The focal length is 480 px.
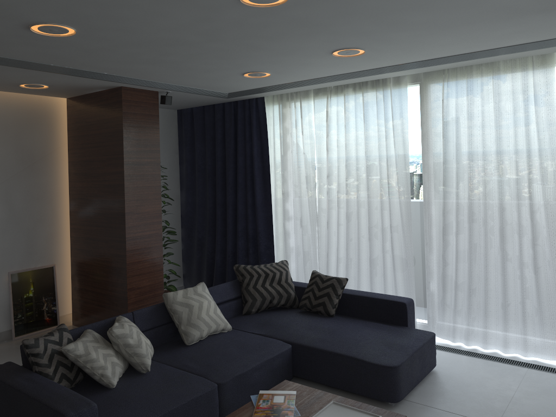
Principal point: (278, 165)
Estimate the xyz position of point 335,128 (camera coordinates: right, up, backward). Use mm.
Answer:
(633, 412, -5298)

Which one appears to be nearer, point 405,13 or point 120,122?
point 405,13

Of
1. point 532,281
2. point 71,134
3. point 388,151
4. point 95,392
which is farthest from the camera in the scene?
point 71,134

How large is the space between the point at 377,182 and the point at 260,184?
150cm

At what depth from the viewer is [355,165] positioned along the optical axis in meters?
5.15

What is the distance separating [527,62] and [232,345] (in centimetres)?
335

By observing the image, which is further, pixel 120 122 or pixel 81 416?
pixel 120 122

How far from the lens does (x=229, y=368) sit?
3.32 meters

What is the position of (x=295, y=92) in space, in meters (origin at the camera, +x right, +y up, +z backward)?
(0.20, 0.85, -5.55)

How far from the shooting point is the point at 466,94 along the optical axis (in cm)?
436

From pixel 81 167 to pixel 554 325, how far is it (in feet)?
15.7

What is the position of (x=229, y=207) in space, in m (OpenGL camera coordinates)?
(-0.62, -0.53, -6.07)

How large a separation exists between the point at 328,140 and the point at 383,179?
2.46ft

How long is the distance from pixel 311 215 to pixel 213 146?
1716mm

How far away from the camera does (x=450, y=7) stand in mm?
2700

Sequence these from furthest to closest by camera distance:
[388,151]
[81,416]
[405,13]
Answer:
1. [388,151]
2. [405,13]
3. [81,416]

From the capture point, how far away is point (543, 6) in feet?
8.95

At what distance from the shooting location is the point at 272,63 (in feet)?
13.1

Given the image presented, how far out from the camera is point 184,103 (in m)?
6.13

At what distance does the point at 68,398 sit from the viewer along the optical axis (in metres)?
2.50

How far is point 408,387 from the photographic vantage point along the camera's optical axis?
343cm

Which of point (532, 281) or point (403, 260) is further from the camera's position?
point (403, 260)

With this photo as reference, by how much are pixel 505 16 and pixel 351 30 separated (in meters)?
0.93
